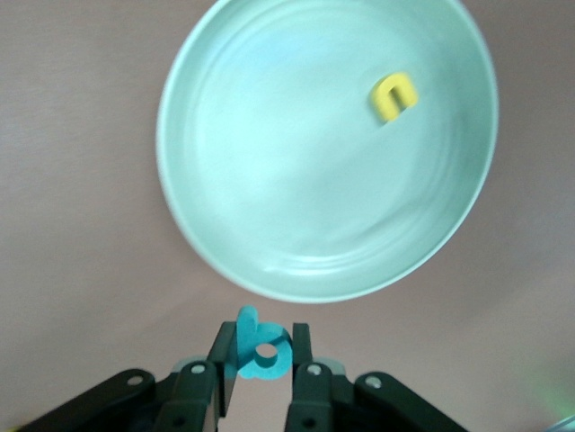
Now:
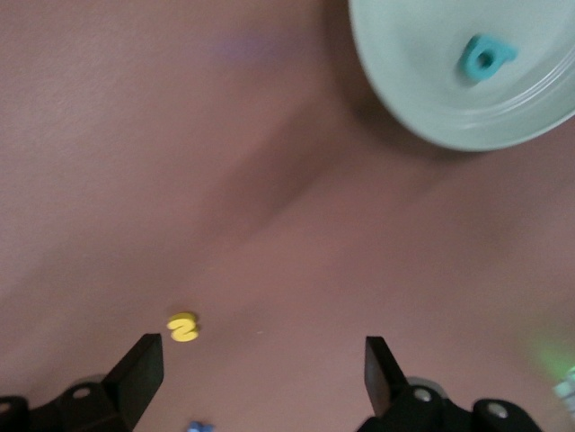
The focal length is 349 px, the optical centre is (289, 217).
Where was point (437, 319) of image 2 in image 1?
out of view
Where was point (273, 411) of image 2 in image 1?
out of view
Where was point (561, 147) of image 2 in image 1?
[412, 290]
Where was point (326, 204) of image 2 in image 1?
[173, 332]
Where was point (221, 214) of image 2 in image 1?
[60, 337]
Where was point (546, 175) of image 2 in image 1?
[400, 313]
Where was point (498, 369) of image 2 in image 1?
out of view
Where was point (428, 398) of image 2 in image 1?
on the gripper
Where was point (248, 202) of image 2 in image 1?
[89, 328]
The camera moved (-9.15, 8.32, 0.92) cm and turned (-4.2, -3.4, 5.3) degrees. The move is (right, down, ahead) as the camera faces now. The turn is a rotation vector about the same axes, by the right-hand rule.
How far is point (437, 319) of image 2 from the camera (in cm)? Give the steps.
Same point in image 1: out of view, so can't triangulate
Depth ≈ 33.1 cm
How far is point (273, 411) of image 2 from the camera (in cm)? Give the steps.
Same point in image 1: out of view, so can't triangulate
Depth ≈ 35.6 cm
